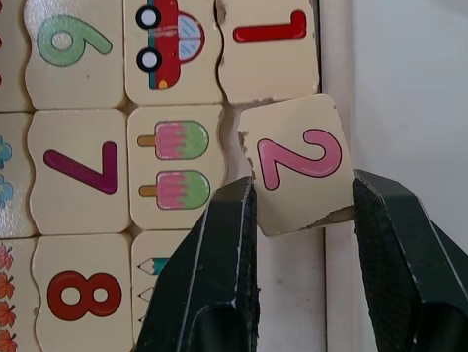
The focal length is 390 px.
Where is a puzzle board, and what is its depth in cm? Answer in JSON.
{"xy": [291, 265], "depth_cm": 11.1}
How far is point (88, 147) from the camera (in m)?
0.110
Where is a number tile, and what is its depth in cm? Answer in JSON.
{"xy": [294, 143], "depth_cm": 9.9}
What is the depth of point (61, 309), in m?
0.110
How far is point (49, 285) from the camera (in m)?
0.111
